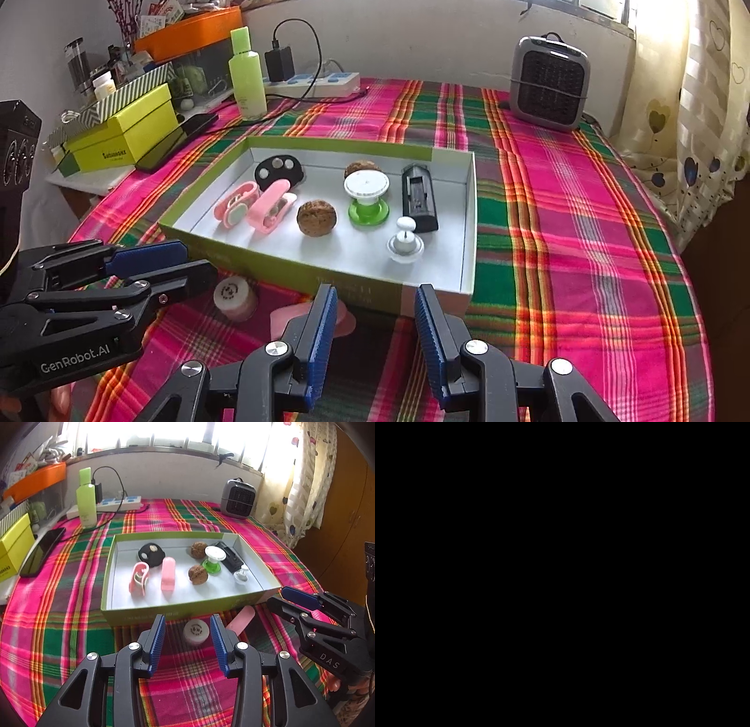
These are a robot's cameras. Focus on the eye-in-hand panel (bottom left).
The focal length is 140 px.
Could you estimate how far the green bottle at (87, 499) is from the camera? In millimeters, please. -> 232 millimeters.
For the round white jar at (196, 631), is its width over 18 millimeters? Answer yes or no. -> Yes.
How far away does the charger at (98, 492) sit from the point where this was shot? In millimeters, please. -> 312 millimeters.
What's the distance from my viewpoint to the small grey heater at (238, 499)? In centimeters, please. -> 39.9 centimeters.
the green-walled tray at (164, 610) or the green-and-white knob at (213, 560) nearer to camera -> The green-walled tray.
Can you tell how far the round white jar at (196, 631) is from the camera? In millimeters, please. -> 144 millimeters.
